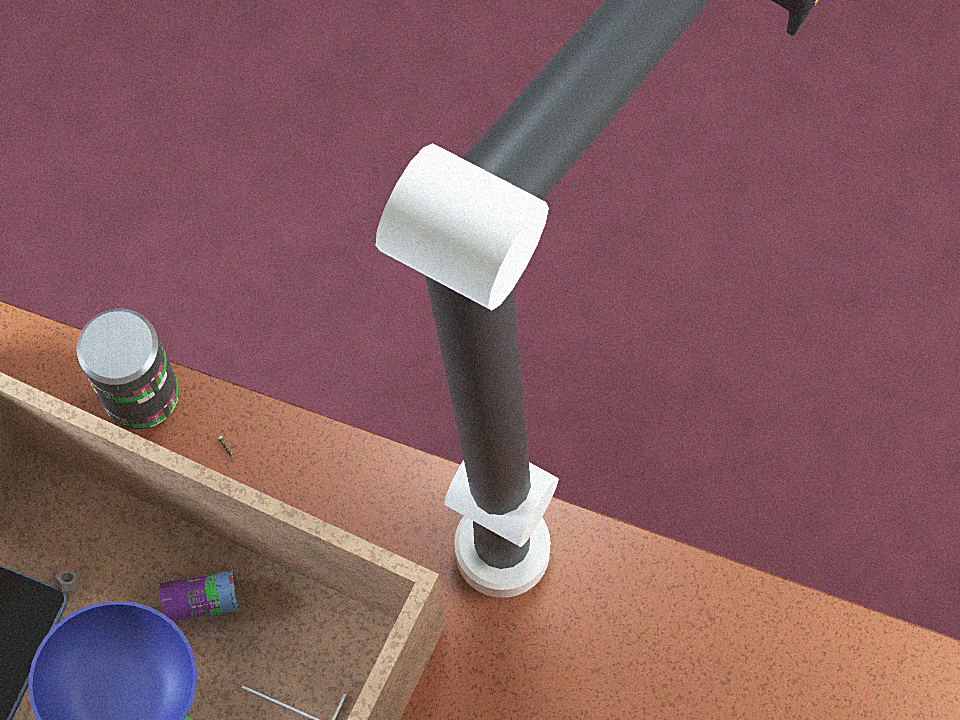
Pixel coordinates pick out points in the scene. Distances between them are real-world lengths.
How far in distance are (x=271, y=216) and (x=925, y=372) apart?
83.1cm

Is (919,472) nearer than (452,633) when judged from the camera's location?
No

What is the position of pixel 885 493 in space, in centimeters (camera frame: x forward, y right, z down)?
(250.5, 48.3, 15.9)

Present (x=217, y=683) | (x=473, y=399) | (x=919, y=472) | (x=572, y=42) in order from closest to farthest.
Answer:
(x=572, y=42) → (x=473, y=399) → (x=217, y=683) → (x=919, y=472)

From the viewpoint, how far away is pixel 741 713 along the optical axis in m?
1.708

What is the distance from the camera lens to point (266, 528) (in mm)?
1645

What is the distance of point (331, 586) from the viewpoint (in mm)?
1736

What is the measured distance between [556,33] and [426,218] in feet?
5.711

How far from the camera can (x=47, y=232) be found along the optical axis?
2.637 meters

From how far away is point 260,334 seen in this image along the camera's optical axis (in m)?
2.586

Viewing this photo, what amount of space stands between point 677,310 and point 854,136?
1.086 ft

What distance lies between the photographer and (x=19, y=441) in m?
1.761

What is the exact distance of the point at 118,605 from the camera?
160.9 centimetres

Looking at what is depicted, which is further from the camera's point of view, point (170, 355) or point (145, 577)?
point (170, 355)

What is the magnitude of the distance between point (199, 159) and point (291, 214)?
142 millimetres

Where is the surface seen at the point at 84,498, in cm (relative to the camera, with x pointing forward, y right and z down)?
(177.5, -33.4, 11.7)

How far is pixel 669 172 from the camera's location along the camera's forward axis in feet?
8.707
